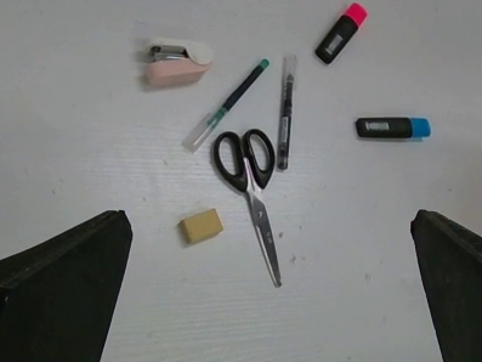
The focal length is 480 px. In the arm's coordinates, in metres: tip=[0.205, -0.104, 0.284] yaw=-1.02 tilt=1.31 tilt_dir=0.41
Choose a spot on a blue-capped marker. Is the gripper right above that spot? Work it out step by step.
Blue-capped marker: pixel (372, 128)
Spot straight below the gripper: (126, 307)
Offset right in the picture ≈ 0.249 m
Offset up in the picture ≈ 0.211 m
Picture right, in the arm's axes = (cos(yaw), sin(yaw)) = (cos(-1.02), sin(-1.02)) = (0.523, -0.852)
Picture up, in the arm's axes = (-sin(yaw), cos(yaw)) = (0.852, 0.523)
Move = offset right × picture right + offset up × picture up = 0.249 × (0.523, -0.852) + 0.211 × (0.852, 0.523) = (0.310, -0.102) m
New position = tip + move = (0.205, -0.104) + (0.310, -0.102) = (0.515, -0.206) m
Length of the move = √(0.310² + (-0.102)²) = 0.326 m
Lined up (within 0.02 m)? 0.326 ≥ 0.02, so no
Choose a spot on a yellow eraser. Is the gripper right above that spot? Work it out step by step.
Yellow eraser: pixel (204, 225)
Spot straight below the gripper: (126, 307)
Offset right in the picture ≈ 0.057 m
Offset up in the picture ≈ 0.072 m
Picture right, in the arm's axes = (cos(yaw), sin(yaw)) = (cos(-1.02), sin(-1.02)) = (0.523, -0.852)
Picture up, in the arm's axes = (-sin(yaw), cos(yaw)) = (0.852, 0.523)
Move = offset right × picture right + offset up × picture up = 0.057 × (0.523, -0.852) + 0.072 × (0.852, 0.523) = (0.091, -0.011) m
New position = tip + move = (0.205, -0.104) + (0.091, -0.011) = (0.296, -0.115) m
Length of the move = √(0.091² + (-0.011)²) = 0.092 m
Lined up (within 0.02 m)? 0.092 ≥ 0.02, so no
